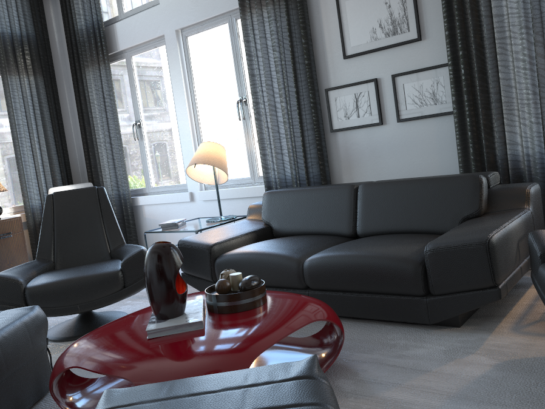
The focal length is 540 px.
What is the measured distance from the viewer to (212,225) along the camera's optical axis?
156 inches

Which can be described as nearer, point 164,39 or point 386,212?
point 386,212

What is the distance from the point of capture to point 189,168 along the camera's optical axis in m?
4.06

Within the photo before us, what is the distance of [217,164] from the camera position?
3914mm

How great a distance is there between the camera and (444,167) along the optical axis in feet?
11.5

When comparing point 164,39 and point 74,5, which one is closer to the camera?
point 164,39

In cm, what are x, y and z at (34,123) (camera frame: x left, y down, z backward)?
(244, -83, -554)

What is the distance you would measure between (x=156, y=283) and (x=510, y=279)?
4.74 feet

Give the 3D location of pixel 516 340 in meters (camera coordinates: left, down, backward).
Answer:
(-0.97, 0.54, -2.14)

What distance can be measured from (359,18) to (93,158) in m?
3.34

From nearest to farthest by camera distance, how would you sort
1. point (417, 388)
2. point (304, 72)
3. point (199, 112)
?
1. point (417, 388)
2. point (304, 72)
3. point (199, 112)

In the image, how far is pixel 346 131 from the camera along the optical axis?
392cm

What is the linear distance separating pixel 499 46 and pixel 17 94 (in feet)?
14.7

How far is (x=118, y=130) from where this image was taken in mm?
5398

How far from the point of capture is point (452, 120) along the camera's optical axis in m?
3.43

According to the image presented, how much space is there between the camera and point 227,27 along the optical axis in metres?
4.52

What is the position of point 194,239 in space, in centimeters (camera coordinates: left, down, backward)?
(47, 21, -326)

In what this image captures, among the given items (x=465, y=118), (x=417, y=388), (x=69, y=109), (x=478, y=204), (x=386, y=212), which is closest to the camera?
(x=417, y=388)

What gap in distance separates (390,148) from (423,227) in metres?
1.00

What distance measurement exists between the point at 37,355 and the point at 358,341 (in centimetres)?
136

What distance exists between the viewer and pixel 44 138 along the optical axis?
5.60m

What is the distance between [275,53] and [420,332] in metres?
2.48

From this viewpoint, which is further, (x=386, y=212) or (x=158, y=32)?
(x=158, y=32)
